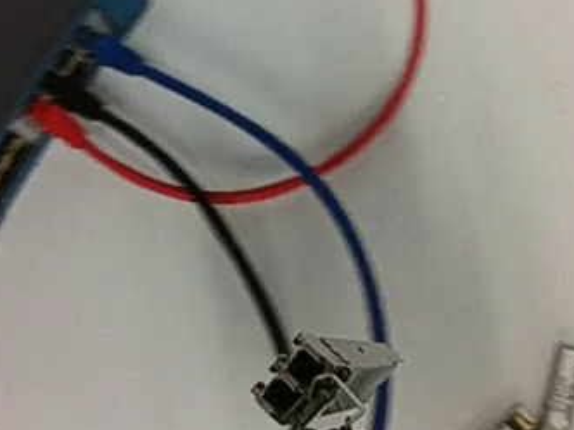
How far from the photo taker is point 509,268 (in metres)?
0.254

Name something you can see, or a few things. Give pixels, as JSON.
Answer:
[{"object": "silver plug", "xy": [325, 377]}]

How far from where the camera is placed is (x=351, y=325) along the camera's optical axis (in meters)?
0.257

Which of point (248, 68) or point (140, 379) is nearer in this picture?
point (140, 379)

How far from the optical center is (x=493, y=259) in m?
0.255

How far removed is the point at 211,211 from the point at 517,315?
144mm

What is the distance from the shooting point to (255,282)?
0.256 metres

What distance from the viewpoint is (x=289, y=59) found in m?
0.290

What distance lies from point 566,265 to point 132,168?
0.694 ft

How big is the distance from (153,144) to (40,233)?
0.078m

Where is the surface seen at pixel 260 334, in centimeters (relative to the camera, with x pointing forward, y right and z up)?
(26.1, -1.2, -5.3)

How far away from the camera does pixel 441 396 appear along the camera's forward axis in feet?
0.805

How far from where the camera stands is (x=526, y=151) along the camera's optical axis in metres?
0.265

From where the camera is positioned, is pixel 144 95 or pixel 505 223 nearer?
pixel 505 223

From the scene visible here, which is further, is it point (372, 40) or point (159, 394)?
point (372, 40)

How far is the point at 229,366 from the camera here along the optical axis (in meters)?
0.260

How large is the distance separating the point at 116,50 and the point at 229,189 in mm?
86

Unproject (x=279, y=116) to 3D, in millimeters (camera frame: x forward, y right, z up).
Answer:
(284, -4, 47)
